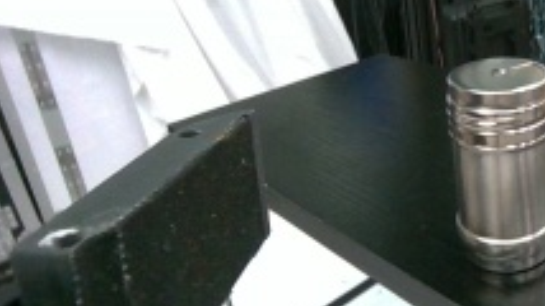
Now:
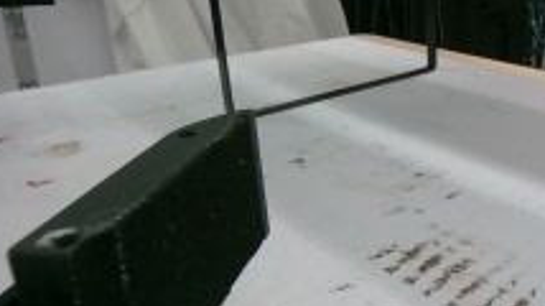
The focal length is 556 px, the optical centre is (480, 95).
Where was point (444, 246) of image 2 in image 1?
out of view
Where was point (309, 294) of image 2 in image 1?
out of view
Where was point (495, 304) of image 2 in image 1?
out of view
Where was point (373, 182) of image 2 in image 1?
out of view
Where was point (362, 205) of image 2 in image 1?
out of view
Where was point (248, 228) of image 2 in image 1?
on the gripper
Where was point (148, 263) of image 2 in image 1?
on the gripper
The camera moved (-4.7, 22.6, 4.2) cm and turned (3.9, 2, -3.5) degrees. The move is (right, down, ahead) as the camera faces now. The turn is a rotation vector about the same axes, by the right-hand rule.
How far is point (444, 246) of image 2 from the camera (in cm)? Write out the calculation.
Match in image 1: out of view, so can't triangulate
Depth ≈ 24.5 cm
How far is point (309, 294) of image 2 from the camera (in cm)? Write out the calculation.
Match in image 1: out of view, so can't triangulate
Depth ≈ 21.1 cm
